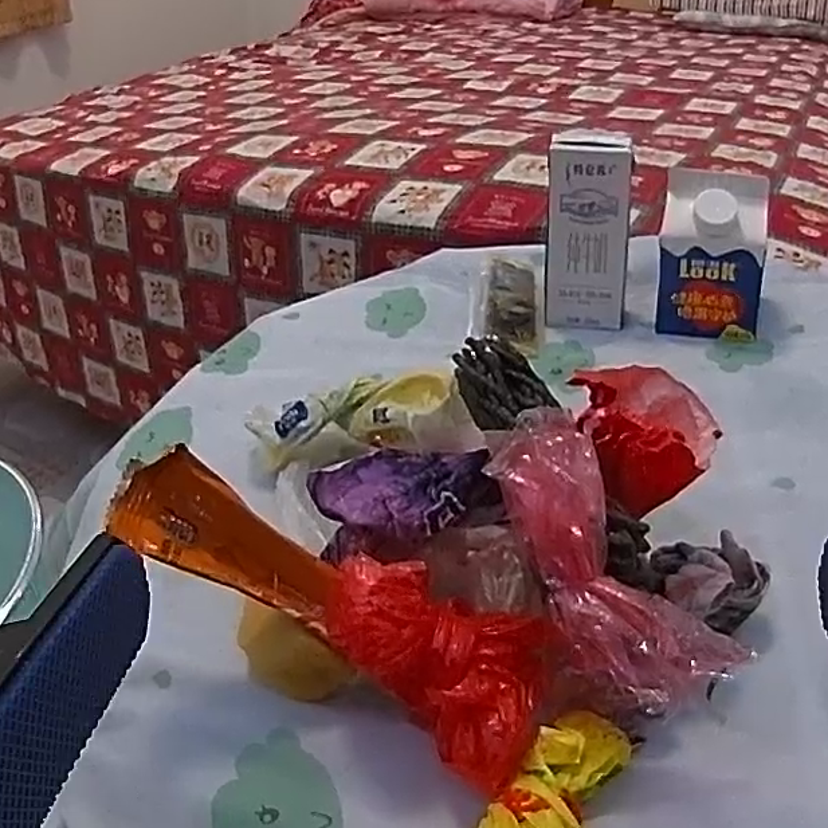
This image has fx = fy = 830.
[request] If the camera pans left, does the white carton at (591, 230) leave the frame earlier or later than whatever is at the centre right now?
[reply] earlier
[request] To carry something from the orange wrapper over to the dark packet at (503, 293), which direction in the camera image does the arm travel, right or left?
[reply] right
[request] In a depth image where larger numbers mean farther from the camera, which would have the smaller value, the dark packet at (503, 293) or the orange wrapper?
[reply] the orange wrapper
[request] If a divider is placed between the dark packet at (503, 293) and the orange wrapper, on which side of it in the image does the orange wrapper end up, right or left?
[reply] left
